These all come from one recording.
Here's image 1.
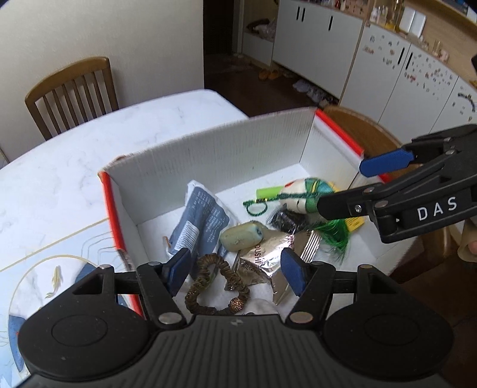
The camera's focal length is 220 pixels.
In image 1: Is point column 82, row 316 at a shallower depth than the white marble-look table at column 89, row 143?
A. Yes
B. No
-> A. Yes
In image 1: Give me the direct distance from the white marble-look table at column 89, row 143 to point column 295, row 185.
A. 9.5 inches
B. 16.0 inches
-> B. 16.0 inches
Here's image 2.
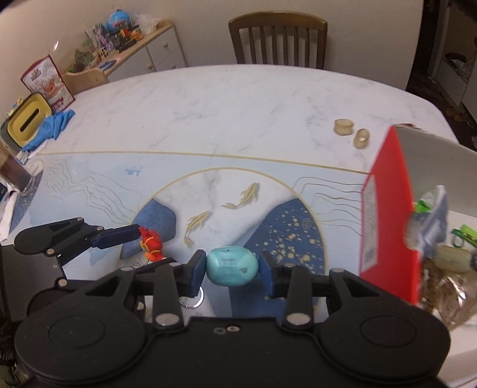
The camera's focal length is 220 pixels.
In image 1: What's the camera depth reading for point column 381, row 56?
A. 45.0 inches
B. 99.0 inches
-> A. 45.0 inches
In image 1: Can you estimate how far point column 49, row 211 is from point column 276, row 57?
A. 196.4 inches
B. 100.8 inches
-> B. 100.8 inches
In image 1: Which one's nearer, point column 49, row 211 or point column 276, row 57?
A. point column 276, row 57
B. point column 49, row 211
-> B. point column 49, row 211
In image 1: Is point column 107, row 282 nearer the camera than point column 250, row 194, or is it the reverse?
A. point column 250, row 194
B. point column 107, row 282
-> B. point column 107, row 282
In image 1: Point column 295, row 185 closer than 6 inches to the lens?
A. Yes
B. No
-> B. No
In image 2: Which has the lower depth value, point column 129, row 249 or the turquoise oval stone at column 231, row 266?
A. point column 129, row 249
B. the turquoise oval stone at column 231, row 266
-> B. the turquoise oval stone at column 231, row 266
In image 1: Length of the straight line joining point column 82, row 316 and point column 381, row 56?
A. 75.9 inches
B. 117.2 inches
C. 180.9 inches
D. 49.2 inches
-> A. 75.9 inches
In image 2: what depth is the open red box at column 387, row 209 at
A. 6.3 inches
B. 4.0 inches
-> A. 6.3 inches
